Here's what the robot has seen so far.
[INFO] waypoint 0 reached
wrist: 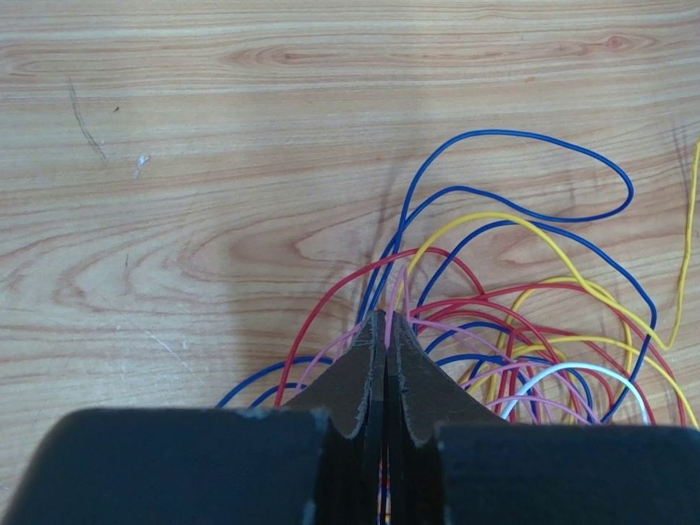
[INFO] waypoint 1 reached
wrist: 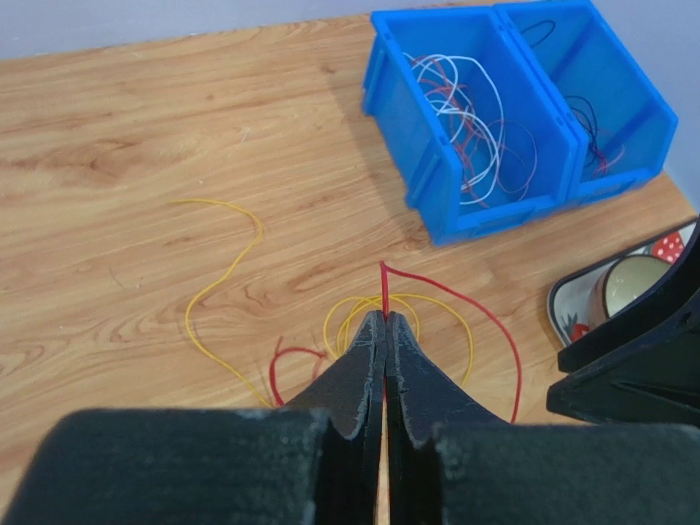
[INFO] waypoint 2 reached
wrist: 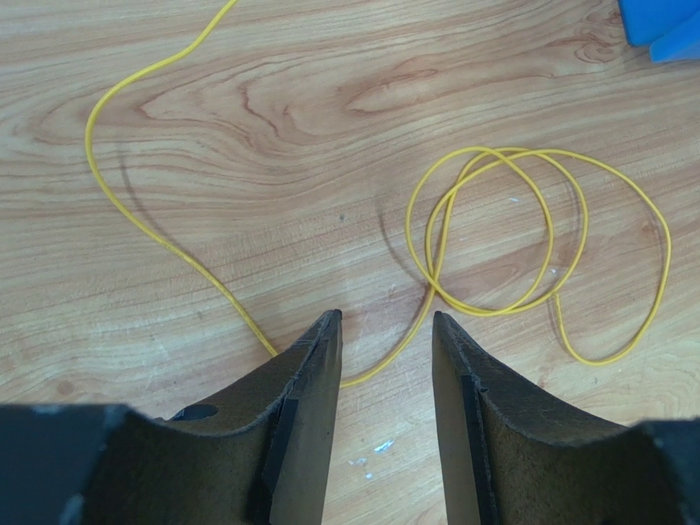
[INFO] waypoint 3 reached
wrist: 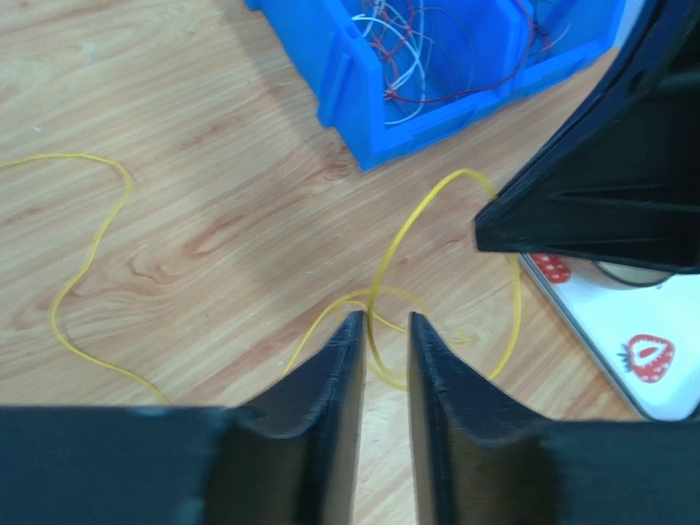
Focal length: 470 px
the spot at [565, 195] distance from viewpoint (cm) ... 16.1
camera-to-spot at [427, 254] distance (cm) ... 41.5
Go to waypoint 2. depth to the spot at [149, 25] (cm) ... 19.7
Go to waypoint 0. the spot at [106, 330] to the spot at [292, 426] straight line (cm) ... 15.0
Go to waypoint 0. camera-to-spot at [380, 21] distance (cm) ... 17.9
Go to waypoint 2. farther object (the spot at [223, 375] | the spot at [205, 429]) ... spot at [223, 375]
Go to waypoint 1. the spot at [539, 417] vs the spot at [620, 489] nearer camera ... spot at [620, 489]
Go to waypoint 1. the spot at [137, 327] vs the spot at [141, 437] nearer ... spot at [141, 437]
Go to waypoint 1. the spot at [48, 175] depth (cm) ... 47.1
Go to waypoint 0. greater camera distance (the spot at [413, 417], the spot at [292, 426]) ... spot at [413, 417]
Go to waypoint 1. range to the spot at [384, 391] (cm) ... 9.0
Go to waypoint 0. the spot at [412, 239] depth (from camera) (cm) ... 18.3
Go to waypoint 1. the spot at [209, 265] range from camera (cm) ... 45.8
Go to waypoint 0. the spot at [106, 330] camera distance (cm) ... 16.2
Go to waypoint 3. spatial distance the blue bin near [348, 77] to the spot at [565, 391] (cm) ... 32.1
